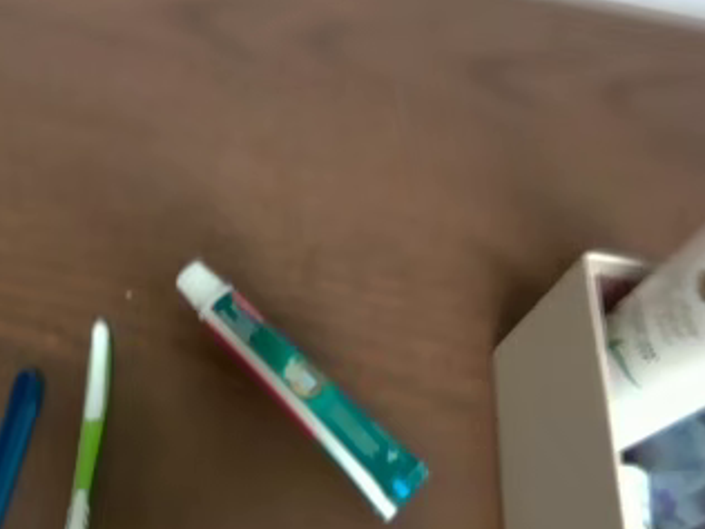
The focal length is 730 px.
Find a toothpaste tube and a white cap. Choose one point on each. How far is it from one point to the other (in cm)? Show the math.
Toothpaste tube: pixel (380, 465), depth ≈ 31.9 cm
White cap: pixel (201, 286), depth ≈ 33.9 cm
Difference in the image plane ≈ 11.3 cm
Depth difference = 33.9 - 31.9 = 2.0 cm
Straight-line distance = sqrt(difference in the image plane^2 + depth difference^2) = sqrt(11.3^2 + 2.0^2) = 11.5 cm
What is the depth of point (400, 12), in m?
0.488
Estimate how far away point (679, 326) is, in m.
0.253
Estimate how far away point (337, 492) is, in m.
0.322
